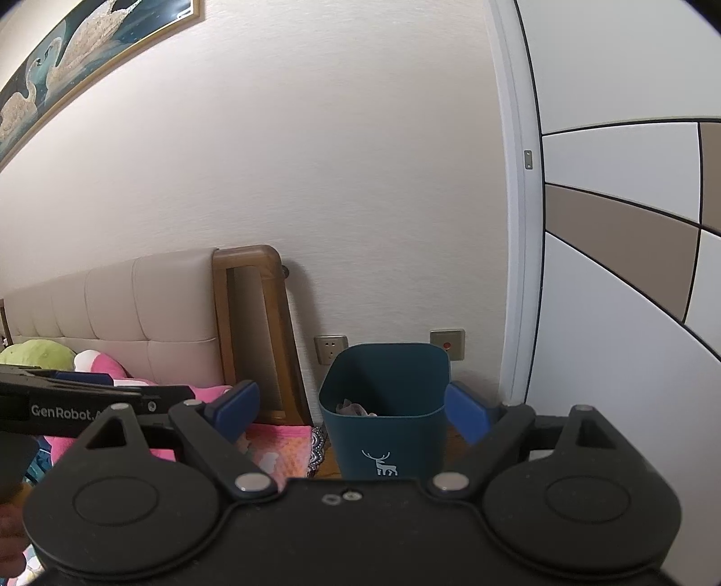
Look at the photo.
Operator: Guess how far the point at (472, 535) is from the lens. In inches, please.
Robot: 1.7 inches
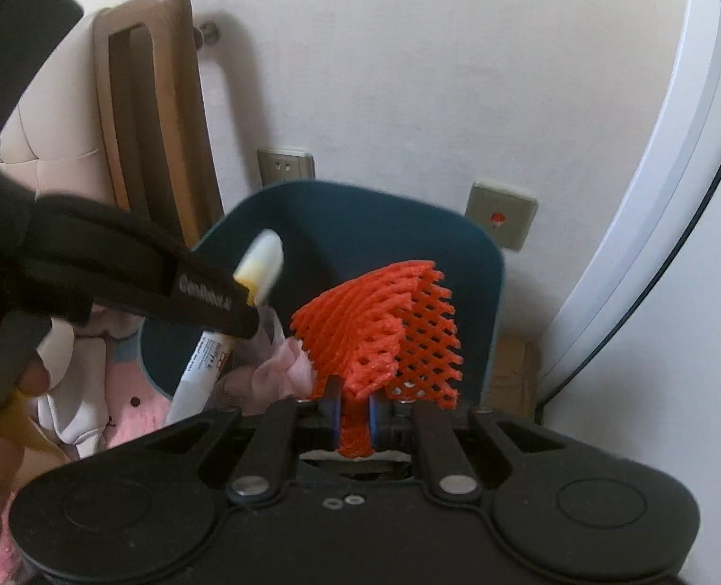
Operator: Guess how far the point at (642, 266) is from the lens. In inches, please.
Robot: 11.5 inches
